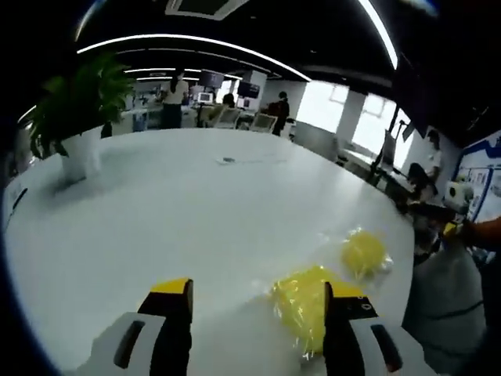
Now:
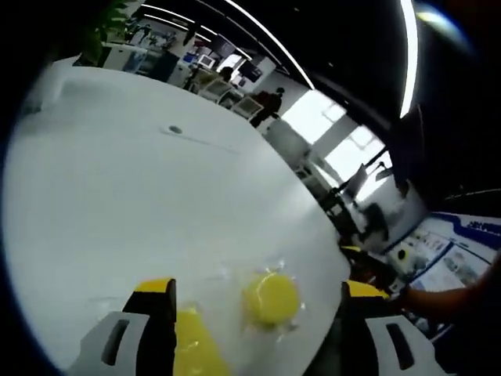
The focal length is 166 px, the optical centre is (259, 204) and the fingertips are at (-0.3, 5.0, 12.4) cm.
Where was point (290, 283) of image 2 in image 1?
[373, 234]
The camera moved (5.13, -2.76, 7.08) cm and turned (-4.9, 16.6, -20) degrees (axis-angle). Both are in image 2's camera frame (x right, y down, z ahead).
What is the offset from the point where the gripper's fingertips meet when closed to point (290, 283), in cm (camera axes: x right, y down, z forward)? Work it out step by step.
Match in image 1: (373, 234)
Lens distortion: too large to triangulate
Estimated depth ~ 22.4 cm
Right of the camera ~ 4.7 cm
Down from the camera ~ 11.7 cm
Offset = (right, down, depth) - fingertips = (4.7, 11.7, 22.4) - (-0.3, 5.0, 12.4) = (5.0, 6.7, 10.0) cm
If I closed now, would that point be between the fingertips? no
